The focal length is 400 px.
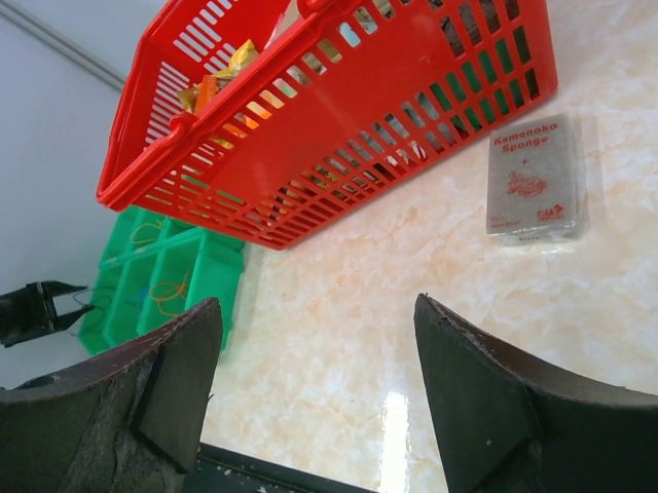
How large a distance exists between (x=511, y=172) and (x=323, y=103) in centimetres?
17.9

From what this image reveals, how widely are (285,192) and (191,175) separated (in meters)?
0.103

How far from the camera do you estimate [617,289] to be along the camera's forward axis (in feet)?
0.980

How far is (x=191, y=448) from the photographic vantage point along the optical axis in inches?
4.48

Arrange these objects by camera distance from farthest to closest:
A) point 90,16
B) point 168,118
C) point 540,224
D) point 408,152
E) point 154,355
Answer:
1. point 90,16
2. point 168,118
3. point 408,152
4. point 540,224
5. point 154,355

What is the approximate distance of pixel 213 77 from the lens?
1.903ft

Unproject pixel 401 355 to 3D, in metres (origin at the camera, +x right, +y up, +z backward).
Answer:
(0.071, -0.103, -0.393)

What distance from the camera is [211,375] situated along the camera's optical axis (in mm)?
133

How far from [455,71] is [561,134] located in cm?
10.6

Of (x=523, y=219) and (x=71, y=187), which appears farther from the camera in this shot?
(x=71, y=187)

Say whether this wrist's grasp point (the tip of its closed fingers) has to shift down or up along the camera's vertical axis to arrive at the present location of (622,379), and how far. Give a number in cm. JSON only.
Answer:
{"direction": "down", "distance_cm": 7.0}

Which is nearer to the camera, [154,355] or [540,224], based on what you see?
[154,355]

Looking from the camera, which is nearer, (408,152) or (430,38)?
(430,38)

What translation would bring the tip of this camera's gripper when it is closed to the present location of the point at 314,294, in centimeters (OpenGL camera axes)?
(-1.5, -3.5, -35.1)

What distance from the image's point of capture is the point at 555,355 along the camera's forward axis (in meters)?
0.308

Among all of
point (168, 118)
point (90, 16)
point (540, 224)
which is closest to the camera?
point (540, 224)

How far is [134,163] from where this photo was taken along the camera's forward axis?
36.2 centimetres

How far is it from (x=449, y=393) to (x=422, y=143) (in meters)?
0.341

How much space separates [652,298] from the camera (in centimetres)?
28.3

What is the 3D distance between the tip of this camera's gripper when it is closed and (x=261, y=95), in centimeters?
24.2

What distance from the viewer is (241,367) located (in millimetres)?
538

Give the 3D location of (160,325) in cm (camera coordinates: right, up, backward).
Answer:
(-25.2, -11.3, -60.2)

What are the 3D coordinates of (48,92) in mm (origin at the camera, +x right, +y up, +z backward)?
(-594, 333, -844)

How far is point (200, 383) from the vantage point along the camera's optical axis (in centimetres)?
12.1

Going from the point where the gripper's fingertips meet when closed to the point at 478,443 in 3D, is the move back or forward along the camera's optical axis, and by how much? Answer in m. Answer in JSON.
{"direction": "back", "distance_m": 0.060}

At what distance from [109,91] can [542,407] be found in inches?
43.70

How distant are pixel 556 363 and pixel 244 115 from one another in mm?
335
